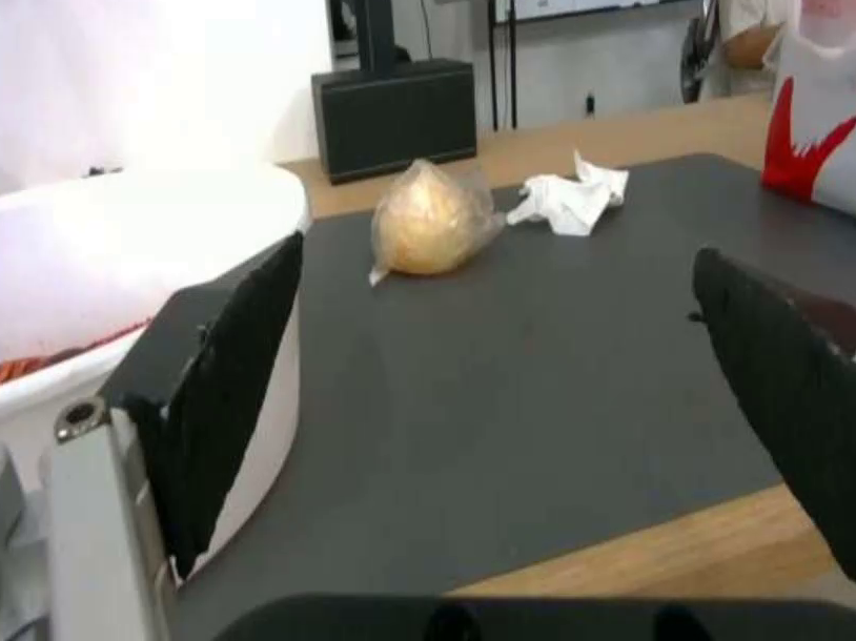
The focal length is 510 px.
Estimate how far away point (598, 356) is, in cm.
30.2
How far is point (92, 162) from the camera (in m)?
0.73
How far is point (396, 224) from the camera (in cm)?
38.2
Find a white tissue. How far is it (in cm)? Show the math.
Pixel: (571, 206)
Edges: (523, 185), (621, 204)
Size in pixels = √((621 − 523)² + (204 − 185)²) = 100 px
Actual size ≈ 9.3 cm
Depth = focal length × actual size / size in pixels = 510 × 9.3 / 100 = 47.4 cm
